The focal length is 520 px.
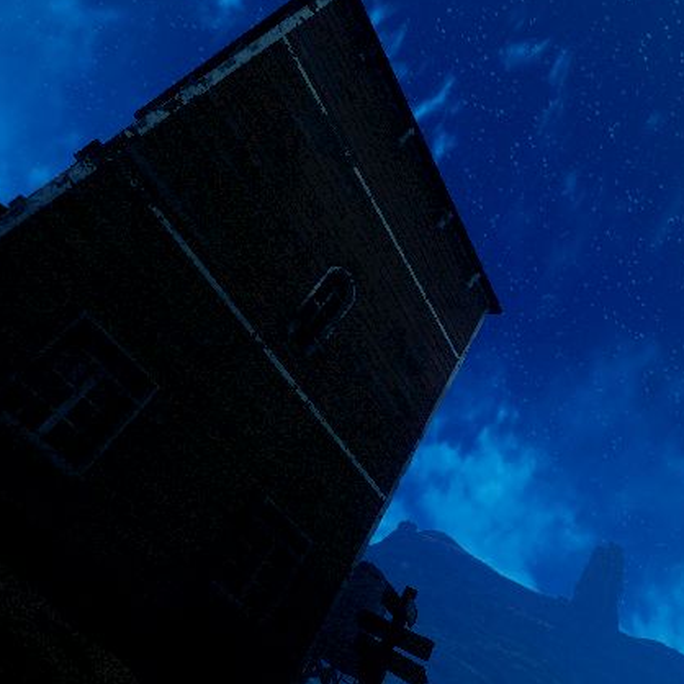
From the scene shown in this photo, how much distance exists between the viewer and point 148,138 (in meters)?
7.13

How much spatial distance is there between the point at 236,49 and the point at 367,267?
5.90m

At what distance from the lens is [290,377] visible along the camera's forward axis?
8.85 metres

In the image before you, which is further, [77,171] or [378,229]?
[378,229]

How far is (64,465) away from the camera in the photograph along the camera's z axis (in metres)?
6.19

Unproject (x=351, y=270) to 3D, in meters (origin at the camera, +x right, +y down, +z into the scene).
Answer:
(0.18, -1.37, 10.01)

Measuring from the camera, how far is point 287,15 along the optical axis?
10.4 m

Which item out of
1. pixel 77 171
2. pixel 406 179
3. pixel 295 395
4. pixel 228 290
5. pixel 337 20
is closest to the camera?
pixel 77 171

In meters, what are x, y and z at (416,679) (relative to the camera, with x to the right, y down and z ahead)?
(1.06, 4.79, 7.41)

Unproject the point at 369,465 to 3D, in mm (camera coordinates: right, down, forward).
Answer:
(537, 2414, 10254)

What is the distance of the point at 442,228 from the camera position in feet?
39.8

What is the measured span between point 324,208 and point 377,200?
1560 millimetres

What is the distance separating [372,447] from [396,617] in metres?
3.22

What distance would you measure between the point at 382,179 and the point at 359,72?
2.05 m

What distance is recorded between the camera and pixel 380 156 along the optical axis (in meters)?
10.7

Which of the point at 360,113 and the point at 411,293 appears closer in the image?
the point at 360,113

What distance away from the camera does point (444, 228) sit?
12.3 meters

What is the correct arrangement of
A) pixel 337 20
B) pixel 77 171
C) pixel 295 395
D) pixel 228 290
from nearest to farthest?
pixel 77 171 < pixel 228 290 < pixel 295 395 < pixel 337 20

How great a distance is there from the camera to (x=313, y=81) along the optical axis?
9.39 metres

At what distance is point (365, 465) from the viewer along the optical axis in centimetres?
1021

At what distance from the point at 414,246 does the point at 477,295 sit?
9.18 ft

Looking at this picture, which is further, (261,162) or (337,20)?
(337,20)

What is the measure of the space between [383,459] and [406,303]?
3.31m
